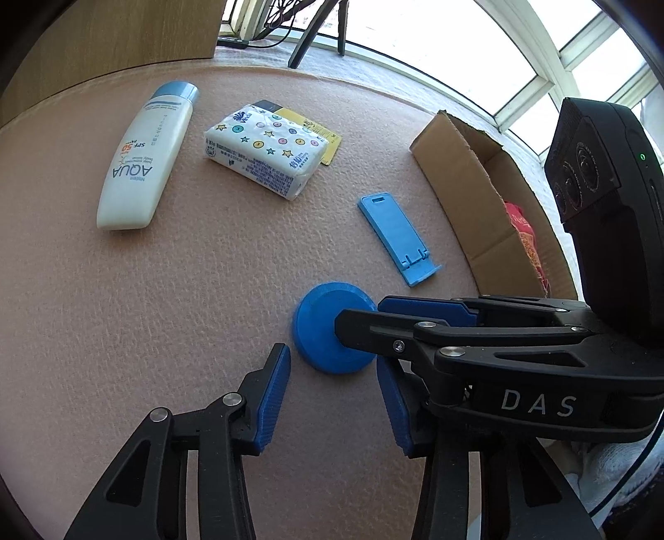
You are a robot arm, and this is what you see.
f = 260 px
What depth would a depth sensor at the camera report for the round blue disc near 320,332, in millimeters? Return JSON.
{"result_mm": 124}
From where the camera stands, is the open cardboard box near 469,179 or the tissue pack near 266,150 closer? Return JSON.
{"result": "tissue pack"}
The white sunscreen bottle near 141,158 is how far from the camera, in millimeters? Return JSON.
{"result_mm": 104}
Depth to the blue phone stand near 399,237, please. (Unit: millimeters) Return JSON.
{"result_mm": 184}
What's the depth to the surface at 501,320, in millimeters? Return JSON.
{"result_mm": 113}
